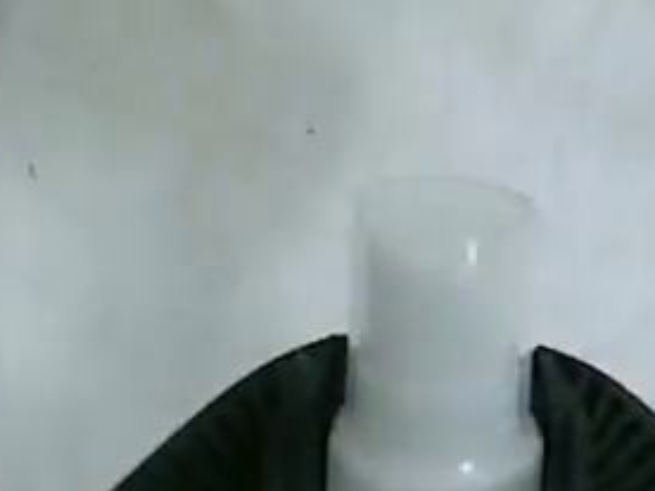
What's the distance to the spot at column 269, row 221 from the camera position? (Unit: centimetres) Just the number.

17.3

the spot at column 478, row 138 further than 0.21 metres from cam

No.

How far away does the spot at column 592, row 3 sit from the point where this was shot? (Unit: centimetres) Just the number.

16.3

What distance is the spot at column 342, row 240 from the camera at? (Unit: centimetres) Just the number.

17.3

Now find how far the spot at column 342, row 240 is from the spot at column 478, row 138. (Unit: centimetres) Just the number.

2.7

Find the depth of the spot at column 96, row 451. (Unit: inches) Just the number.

7.2

